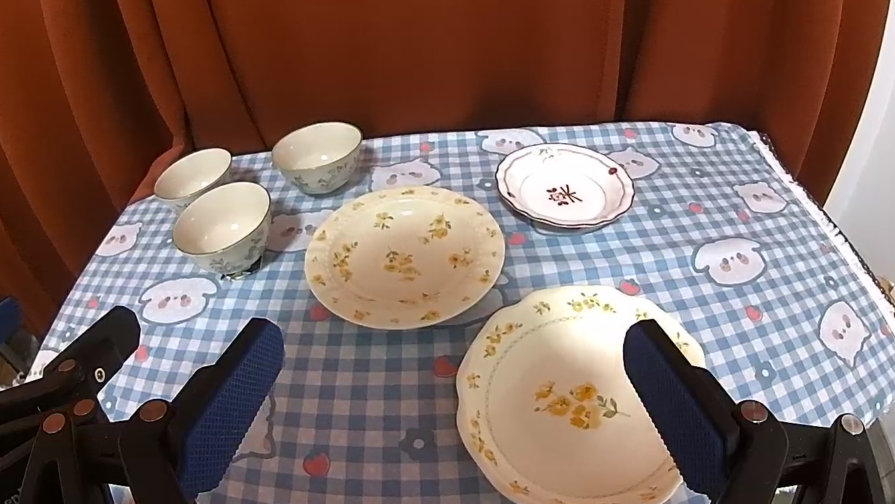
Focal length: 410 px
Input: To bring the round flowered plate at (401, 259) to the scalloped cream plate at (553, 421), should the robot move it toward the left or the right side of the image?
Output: Right.
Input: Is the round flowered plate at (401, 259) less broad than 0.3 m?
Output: Yes.
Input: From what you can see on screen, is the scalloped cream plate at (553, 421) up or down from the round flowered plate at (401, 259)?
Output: Down.
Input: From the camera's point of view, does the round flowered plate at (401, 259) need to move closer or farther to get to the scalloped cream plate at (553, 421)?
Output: Closer.
